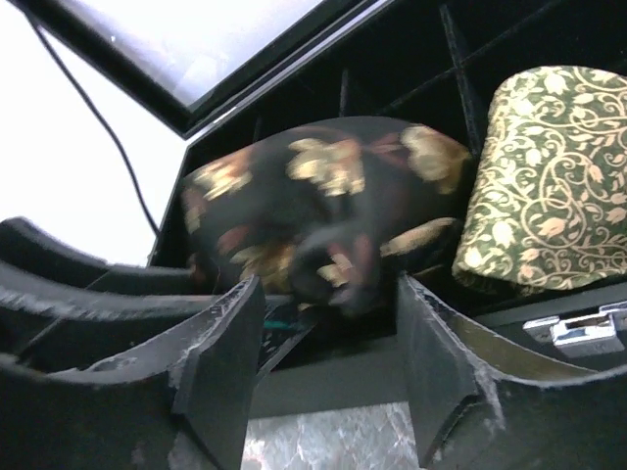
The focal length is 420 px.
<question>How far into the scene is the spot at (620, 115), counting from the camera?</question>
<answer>0.117 meters</answer>
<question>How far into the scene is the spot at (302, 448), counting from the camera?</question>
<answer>0.247 meters</answer>
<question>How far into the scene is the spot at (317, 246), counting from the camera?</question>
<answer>0.143 meters</answer>
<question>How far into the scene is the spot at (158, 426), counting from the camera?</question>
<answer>0.064 meters</answer>
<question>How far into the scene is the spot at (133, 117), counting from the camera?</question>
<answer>0.413 meters</answer>
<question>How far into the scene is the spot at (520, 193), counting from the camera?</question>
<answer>0.118 meters</answer>
